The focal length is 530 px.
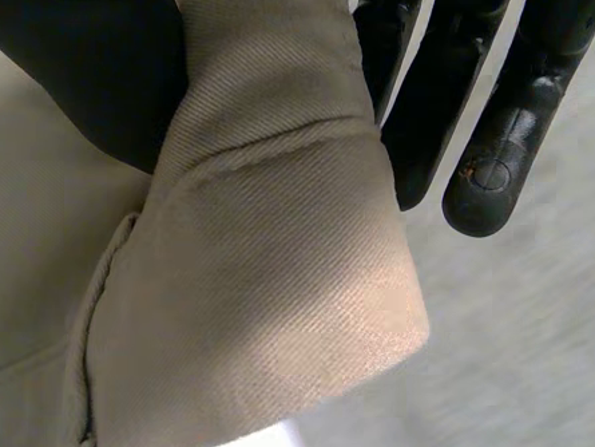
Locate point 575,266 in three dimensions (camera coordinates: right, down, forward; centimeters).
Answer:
(32.1, 5.0, 59.5)

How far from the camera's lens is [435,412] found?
25.48 inches

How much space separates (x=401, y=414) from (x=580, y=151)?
1.272 feet

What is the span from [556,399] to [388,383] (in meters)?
0.199

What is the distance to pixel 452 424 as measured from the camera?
637mm

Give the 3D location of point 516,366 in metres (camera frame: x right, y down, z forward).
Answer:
(0.259, 0.168, 0.612)

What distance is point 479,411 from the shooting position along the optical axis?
2.052 ft

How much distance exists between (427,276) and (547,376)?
18.0cm

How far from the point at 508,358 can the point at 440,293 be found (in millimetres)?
109

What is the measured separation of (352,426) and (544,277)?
309 mm

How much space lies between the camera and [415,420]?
0.657 metres

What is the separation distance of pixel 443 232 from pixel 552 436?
0.876 ft

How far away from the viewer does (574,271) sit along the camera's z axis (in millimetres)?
596

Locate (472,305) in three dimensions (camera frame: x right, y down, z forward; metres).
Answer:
(0.215, 0.101, 0.640)

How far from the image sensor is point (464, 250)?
2.132ft

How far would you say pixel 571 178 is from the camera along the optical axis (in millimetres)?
606

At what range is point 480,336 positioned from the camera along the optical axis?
2.077ft

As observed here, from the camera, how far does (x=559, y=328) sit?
23.51 inches
